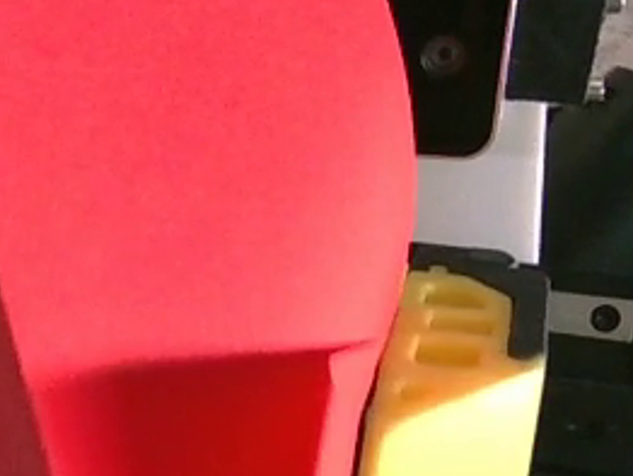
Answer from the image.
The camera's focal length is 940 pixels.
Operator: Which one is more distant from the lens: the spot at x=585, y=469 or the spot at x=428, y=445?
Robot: the spot at x=585, y=469
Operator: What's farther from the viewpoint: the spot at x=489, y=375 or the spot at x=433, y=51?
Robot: the spot at x=433, y=51
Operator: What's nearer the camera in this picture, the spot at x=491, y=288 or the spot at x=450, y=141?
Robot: the spot at x=491, y=288
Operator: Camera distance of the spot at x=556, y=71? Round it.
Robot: 0.20 meters
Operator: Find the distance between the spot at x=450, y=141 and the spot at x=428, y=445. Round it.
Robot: 0.09 meters
